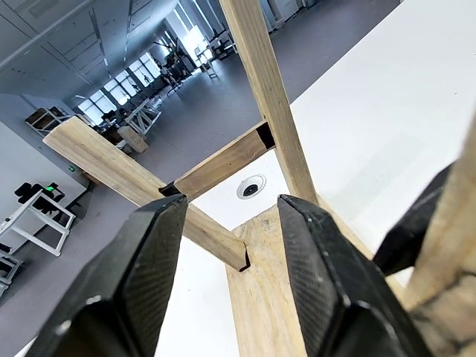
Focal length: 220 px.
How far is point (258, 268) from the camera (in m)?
0.23
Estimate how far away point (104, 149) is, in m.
0.16
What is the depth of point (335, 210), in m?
0.24
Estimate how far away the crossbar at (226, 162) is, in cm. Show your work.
Real size ≈ 2.1 cm
Opposite edges: (219, 151), (234, 173)
Size in pixels = √((234 - 219)² + (173 - 151)²) = 27 px
Depth = focal length × real size / size in pixels = 220 × 2.1 / 27 = 17.1 cm
